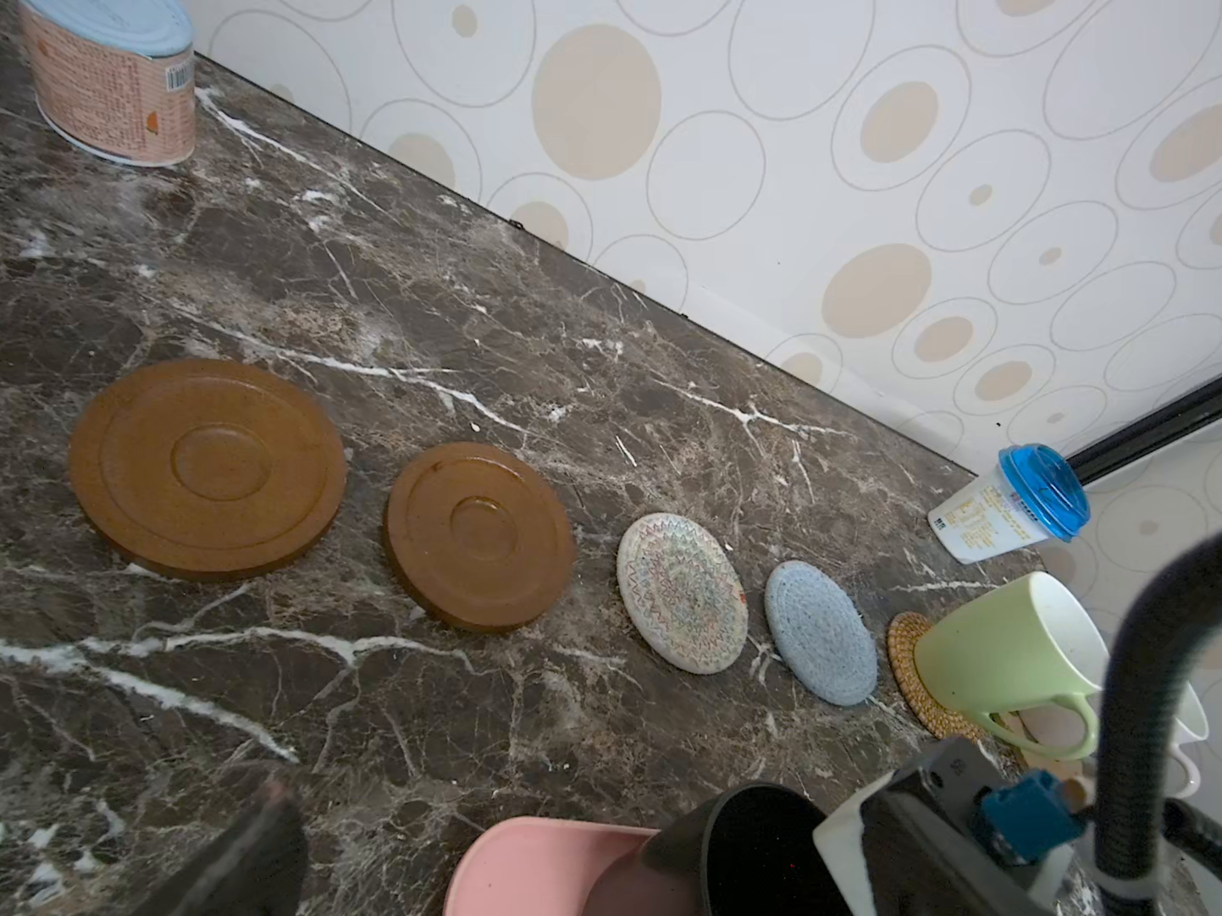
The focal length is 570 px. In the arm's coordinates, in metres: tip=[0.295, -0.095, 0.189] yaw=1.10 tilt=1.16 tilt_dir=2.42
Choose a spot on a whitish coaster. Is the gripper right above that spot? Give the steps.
Whitish coaster: at (684, 591)
Spot straight below the gripper: (358, 901)
Offset right in the image ≈ 0.172 m
Offset up in the image ≈ 0.166 m
Image right, in the arm's axes = (cos(yaw), sin(yaw)) = (cos(1.10), sin(1.10)) = (0.454, 0.891)
Image up, in the arm's axes = (-sin(yaw), cos(yaw)) = (-0.891, 0.454)
Move = offset right × image right + offset up × image up = 0.172 × (0.454, 0.891) + 0.166 × (-0.891, 0.454) = (-0.070, 0.229) m
Goal = tip + move = (0.295, -0.095) + (-0.070, 0.229) = (0.225, 0.134) m
Distance to move = √((-0.070)² + 0.229²) = 0.239 m
Lined up (within 0.02 m)? 0.239 ≥ 0.02, so no
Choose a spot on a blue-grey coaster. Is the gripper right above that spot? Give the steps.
Blue-grey coaster: at (820, 631)
Spot straight below the gripper: (358, 901)
Offset right in the image ≈ 0.299 m
Offset up in the image ≈ 0.167 m
Image right, in the arm's axes = (cos(yaw), sin(yaw)) = (cos(1.10), sin(1.10)) = (0.454, 0.891)
Image up, in the arm's axes = (-sin(yaw), cos(yaw)) = (-0.891, 0.454)
Move = offset right × image right + offset up × image up = 0.299 × (0.454, 0.891) + 0.167 × (-0.891, 0.454) = (-0.013, 0.342) m
Goal = tip + move = (0.295, -0.095) + (-0.013, 0.342) = (0.282, 0.247) m
Distance to move = √((-0.013)² + 0.342²) = 0.342 m
Lined up (within 0.02 m)? 0.342 ≥ 0.02, so no
